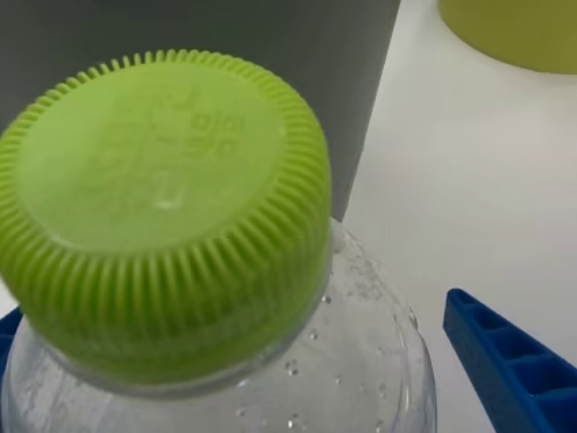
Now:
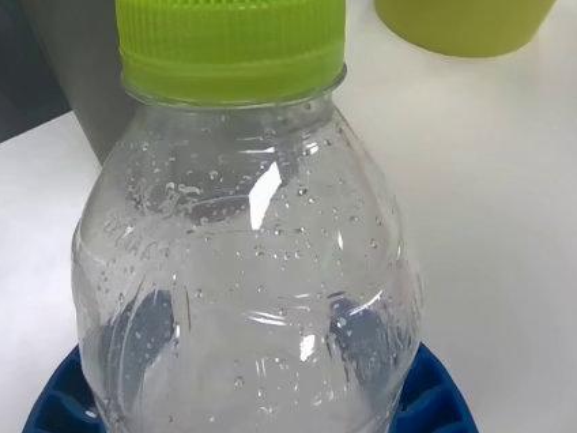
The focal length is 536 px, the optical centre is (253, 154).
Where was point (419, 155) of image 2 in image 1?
[513, 211]
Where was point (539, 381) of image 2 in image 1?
out of view
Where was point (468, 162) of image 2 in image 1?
out of view
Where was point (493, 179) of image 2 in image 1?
out of view
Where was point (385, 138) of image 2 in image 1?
[463, 185]
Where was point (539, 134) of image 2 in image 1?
out of view
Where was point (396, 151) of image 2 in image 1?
[479, 205]
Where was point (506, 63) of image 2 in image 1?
out of view
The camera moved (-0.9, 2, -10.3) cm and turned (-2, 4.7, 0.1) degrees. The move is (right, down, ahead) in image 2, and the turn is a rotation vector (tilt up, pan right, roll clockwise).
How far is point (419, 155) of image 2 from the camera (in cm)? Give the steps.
In image 1: (513, 211)
Lens distortion: small
With the camera's turn undone = (513, 211) rotated by (2, -4.7, -0.1) degrees = (460, 190)
Parallax in x = 460 - 419 = 41 px
Pixels from centre = 460 - 253 = 207 px
Depth = (focal length * move right - pixels from centre * move ahead) / parallax = (536 * (-0.9) - 207 * (-10.3)) / 41 = (-482.4 - (-2132.1)) / 41 = 1649.7 / 41 = 40.2 cm
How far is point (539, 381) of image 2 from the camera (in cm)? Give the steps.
In image 1: out of view, so can't triangulate
Depth by eye ≈ 29.3 cm
